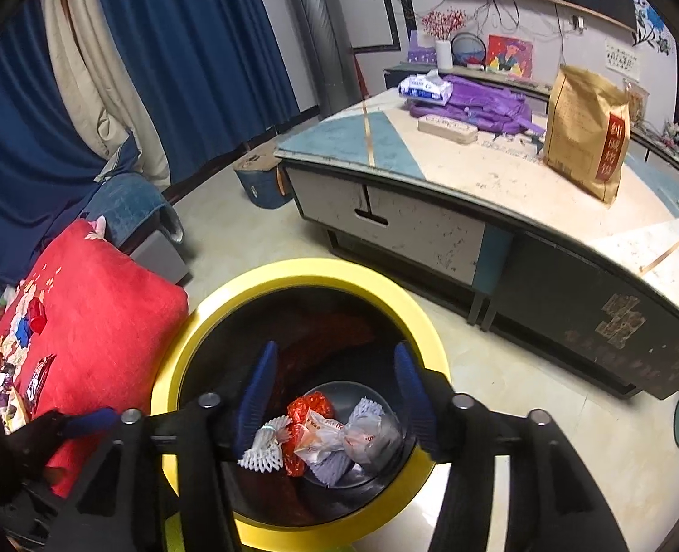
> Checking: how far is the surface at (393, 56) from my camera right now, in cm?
Somewhere near 162 centimetres.
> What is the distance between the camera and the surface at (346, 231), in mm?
821 millimetres or so.
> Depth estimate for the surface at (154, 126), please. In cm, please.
Roughly 134 centimetres from the viewpoint.
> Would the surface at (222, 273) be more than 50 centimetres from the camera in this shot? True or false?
True.
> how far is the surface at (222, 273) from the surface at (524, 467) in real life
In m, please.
Just about 1.18 metres.
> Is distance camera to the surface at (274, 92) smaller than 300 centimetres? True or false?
True.
